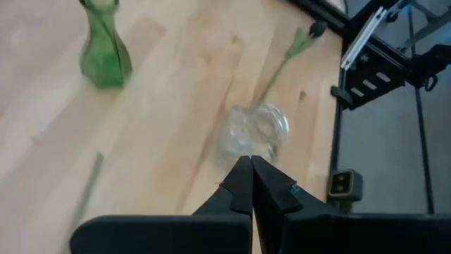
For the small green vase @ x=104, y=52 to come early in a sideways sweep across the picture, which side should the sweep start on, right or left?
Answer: left
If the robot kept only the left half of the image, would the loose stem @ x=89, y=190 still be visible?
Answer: yes
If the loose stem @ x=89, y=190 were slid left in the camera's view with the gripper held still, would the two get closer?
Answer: no
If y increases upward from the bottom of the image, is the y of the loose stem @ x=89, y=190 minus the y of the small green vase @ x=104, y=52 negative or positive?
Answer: negative
